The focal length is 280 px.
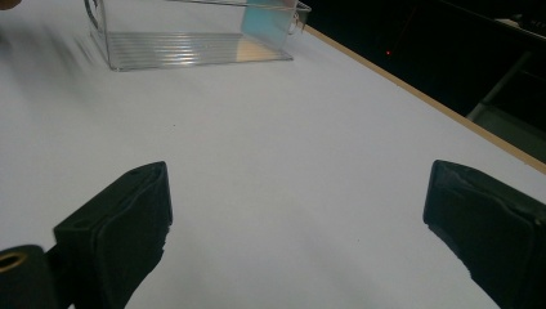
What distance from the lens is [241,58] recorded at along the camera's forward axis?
37.7 centimetres

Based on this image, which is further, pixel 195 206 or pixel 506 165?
pixel 506 165

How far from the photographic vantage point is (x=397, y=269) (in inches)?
7.50

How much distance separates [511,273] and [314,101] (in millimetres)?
294

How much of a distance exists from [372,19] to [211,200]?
61.32 inches

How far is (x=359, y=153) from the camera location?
0.28 meters

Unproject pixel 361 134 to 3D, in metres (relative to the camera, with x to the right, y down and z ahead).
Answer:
(0.099, -0.022, 0.312)

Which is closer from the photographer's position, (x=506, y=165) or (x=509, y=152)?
(x=506, y=165)

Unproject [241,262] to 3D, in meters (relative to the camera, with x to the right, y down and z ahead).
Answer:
(-0.018, 0.064, 0.166)

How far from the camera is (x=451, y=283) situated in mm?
193

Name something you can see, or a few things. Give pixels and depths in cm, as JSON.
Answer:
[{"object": "box", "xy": [193, 39], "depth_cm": 38.4}]

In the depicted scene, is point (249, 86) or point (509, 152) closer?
point (249, 86)

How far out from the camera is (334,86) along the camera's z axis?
38.7 cm

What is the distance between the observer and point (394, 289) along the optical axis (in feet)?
0.59

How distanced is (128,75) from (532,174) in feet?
1.59

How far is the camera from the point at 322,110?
33.1cm

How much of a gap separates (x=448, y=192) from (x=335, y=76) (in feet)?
1.19

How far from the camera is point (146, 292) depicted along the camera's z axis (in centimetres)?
14.1
